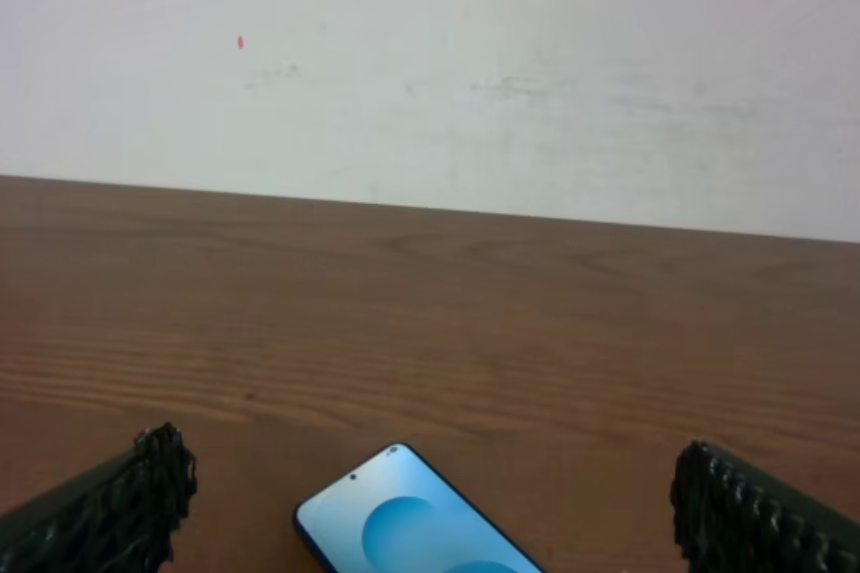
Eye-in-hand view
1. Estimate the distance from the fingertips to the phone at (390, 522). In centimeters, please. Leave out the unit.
18.2
